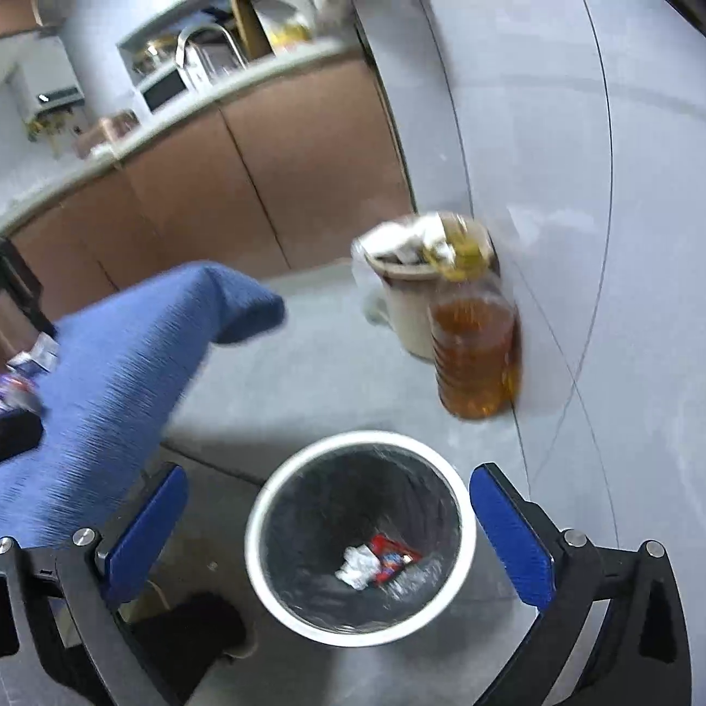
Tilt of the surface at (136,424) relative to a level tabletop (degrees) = 81
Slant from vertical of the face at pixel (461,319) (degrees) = 77
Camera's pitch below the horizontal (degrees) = 41
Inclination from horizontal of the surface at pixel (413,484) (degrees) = 77
